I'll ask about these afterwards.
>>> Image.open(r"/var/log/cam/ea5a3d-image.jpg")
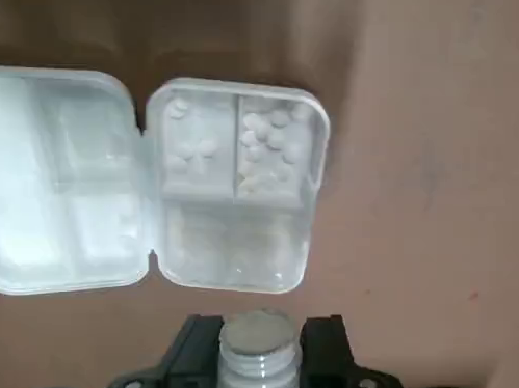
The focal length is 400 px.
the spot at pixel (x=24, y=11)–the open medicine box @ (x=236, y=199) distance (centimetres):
10.9
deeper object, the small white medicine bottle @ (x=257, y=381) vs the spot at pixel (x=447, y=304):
spot at pixel (x=447, y=304)
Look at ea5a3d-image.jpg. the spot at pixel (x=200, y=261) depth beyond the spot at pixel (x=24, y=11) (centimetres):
5.1
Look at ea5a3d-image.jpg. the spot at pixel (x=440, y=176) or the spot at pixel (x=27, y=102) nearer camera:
spot at pixel (x=27, y=102)
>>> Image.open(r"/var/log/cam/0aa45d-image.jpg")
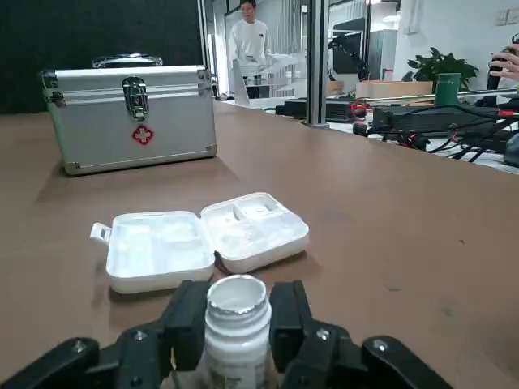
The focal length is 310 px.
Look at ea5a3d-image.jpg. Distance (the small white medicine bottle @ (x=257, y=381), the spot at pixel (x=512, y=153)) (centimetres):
17.7
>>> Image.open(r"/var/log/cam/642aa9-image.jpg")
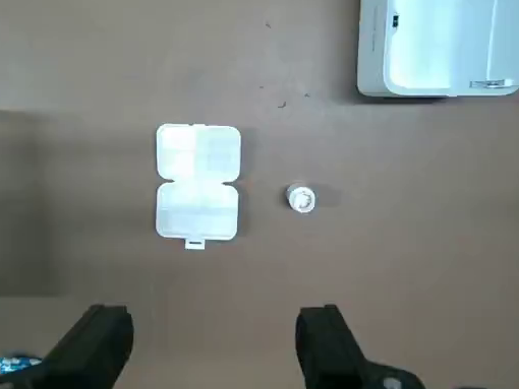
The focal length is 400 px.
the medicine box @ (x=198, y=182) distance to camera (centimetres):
52.8
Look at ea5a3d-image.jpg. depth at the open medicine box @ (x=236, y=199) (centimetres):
18.9
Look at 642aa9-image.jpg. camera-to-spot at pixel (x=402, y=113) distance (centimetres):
53.8
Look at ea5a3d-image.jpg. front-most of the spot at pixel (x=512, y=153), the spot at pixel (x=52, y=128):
spot at pixel (x=52, y=128)
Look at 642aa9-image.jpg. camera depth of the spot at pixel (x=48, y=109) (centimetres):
51.1
